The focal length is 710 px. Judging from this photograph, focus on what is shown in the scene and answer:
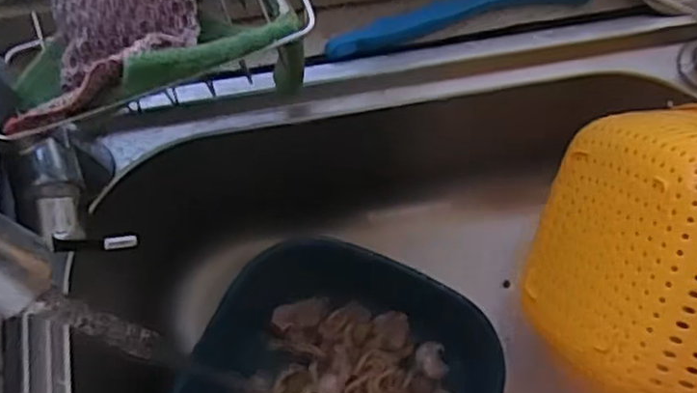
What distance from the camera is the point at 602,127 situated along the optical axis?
1.583 ft

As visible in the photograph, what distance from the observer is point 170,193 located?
0.677 m

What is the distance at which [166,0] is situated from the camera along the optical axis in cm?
39.2

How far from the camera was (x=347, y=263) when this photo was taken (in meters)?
0.680

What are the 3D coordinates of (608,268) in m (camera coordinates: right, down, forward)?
(0.168, 0.046, 0.437)

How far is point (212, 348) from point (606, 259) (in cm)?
34.8

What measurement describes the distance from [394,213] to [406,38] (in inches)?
8.22

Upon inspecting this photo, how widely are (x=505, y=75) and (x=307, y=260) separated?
252mm

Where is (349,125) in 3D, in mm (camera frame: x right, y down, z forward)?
(4, -69, 703)

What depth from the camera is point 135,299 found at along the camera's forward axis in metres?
0.656

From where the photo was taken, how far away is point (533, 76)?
567mm

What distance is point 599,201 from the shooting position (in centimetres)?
46.4

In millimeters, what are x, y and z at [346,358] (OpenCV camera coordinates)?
(1, 152, 659)

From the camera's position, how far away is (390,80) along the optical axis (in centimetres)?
57.0

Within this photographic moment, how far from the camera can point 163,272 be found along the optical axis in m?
0.673
